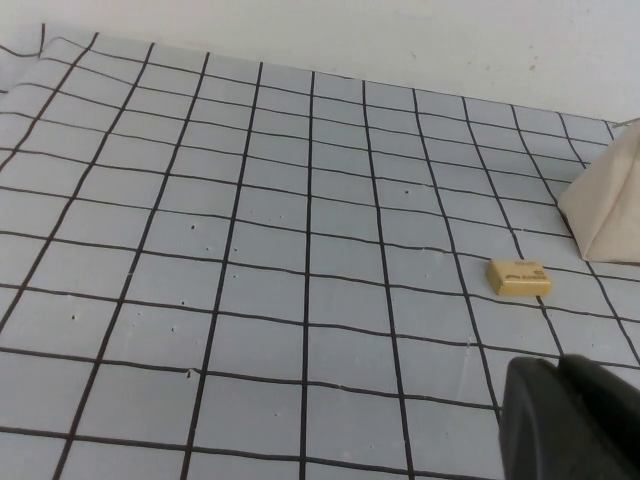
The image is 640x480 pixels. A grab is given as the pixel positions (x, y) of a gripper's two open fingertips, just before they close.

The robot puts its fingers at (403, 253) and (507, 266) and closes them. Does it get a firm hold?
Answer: No

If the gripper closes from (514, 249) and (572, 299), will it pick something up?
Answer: No

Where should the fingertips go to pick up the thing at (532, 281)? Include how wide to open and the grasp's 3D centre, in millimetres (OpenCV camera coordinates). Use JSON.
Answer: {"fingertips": [[462, 274], [567, 287]], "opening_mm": 71, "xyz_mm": [128, 21, 388]}

